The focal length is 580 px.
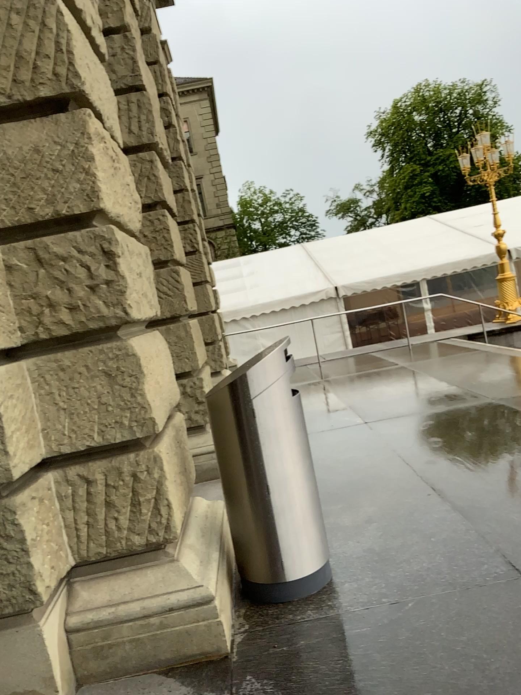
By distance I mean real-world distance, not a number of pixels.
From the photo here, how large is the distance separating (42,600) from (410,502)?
7.74ft

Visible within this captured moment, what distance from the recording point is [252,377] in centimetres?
284

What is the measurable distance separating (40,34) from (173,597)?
2.48 metres

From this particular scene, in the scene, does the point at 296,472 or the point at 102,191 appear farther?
the point at 296,472

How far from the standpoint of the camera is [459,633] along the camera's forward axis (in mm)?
2384

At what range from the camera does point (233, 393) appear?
285 cm

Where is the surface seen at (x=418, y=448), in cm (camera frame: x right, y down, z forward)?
(133, 85, 491)

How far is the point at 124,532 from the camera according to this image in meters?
2.63

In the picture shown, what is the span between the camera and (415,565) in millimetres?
2985

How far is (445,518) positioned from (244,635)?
1.46 meters

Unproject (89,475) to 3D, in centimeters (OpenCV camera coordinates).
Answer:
(-77, 57, 261)

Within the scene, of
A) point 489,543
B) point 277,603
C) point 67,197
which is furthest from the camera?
point 489,543

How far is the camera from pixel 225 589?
2831mm

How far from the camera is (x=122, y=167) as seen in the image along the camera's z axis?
296cm

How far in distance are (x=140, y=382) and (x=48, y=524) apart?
2.31 ft

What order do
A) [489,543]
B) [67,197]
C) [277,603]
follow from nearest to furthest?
[67,197] → [277,603] → [489,543]

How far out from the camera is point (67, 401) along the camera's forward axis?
102 inches

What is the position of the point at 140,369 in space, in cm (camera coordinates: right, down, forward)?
(-55, 10, 266)

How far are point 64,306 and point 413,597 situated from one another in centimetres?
206

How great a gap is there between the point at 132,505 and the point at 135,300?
92 cm

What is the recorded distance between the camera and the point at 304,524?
2972 millimetres

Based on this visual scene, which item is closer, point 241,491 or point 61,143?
point 61,143

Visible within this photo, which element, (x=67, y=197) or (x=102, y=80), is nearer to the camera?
(x=67, y=197)
